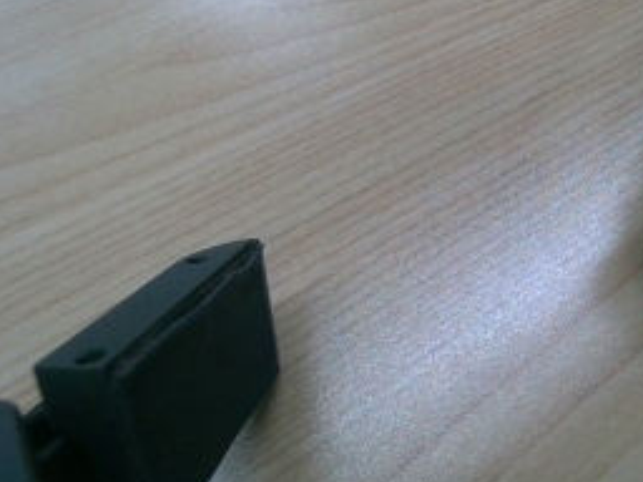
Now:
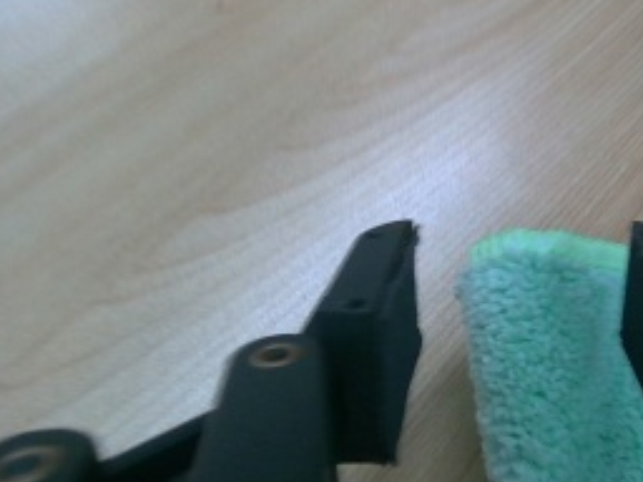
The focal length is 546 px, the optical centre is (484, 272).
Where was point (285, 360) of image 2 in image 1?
on the gripper
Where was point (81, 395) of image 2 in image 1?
[345, 26]
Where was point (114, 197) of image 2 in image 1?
out of view
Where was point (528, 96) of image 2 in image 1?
out of view
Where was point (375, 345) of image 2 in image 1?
on the gripper
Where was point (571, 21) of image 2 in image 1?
out of view
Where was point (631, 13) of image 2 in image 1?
out of view
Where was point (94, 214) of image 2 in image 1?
out of view
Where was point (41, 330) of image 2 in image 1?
out of view
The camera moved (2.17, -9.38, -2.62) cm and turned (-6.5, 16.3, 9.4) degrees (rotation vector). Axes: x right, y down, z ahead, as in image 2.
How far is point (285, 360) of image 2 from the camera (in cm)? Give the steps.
In image 1: it moves with the camera, so can't triangulate
Depth by eye ≈ 7.4 cm
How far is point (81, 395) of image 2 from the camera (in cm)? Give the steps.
In image 1: (345, 26)
Lens distortion: small
Without the rotation = (345, 26) rotated by (6.5, -16.3, -9.4) degrees = (90, -49)
Disparity in y = -49 - 395 = -444 px
Pixels from centre = -49 - 272 = -321 px
Depth = (focal length × move down - pixels from centre × move ahead) / disparity = (546 × (-9.38) - (-321) × (-2.62)) / (-444) = (-5121.48 - 841.02) / (-444) = -5962.5 / (-444) = 13.4 cm
